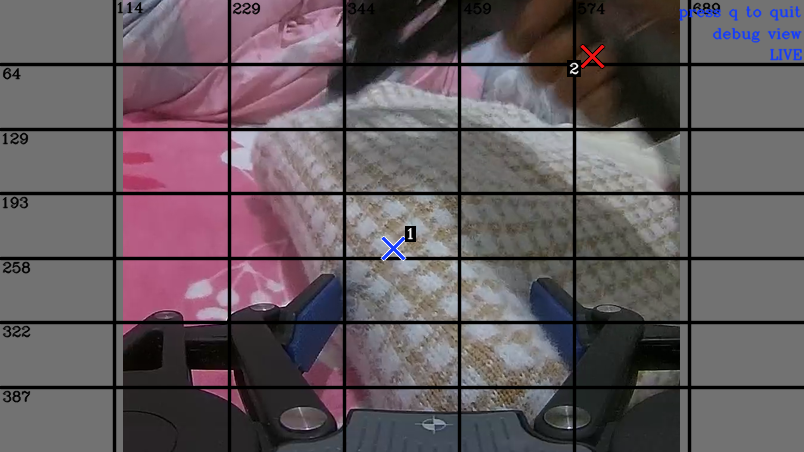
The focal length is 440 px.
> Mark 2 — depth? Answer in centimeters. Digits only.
15.9
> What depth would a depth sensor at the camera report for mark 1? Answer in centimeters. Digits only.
14.9
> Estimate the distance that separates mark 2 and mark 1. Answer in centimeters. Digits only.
10.9
